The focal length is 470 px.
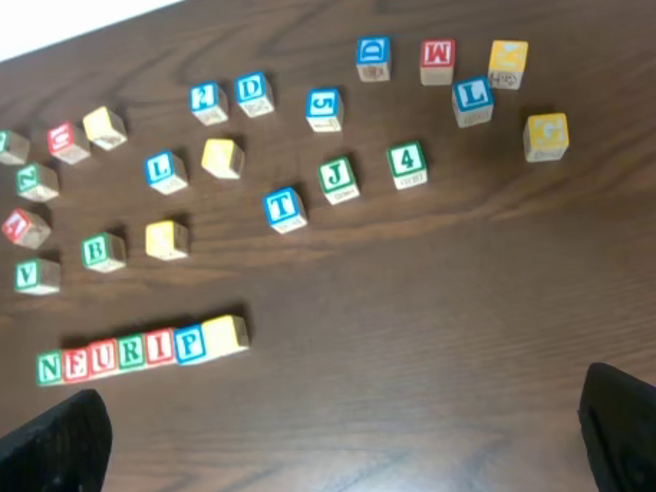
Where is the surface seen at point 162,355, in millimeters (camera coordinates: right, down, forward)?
(-151, 100, 427)

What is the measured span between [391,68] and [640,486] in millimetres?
452

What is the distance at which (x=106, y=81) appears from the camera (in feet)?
1.842

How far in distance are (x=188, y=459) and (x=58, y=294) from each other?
0.233 metres

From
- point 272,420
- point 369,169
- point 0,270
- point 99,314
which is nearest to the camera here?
point 272,420

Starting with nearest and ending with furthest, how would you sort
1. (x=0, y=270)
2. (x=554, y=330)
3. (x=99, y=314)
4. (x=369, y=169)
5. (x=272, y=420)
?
(x=554, y=330) → (x=272, y=420) → (x=369, y=169) → (x=99, y=314) → (x=0, y=270)

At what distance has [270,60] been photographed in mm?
512

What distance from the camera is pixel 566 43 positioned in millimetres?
438

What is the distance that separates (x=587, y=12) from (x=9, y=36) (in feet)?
2.182

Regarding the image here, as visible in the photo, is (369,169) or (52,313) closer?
(369,169)

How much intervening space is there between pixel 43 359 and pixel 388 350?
33.7 cm

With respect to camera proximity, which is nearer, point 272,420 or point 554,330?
point 554,330

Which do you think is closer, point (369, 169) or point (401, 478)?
point (401, 478)

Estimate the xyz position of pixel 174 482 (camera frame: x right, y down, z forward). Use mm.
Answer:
(-142, 219, 428)

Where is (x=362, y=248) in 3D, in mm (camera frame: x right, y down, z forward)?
(33, 3, 438)

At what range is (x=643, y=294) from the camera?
373 millimetres

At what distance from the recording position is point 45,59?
595mm

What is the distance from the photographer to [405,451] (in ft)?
1.276

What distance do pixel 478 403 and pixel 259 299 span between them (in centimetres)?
21.8

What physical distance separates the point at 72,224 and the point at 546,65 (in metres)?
0.523

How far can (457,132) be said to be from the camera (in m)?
0.442

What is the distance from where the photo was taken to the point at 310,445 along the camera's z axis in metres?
0.408

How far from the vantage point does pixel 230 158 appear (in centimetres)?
46.1
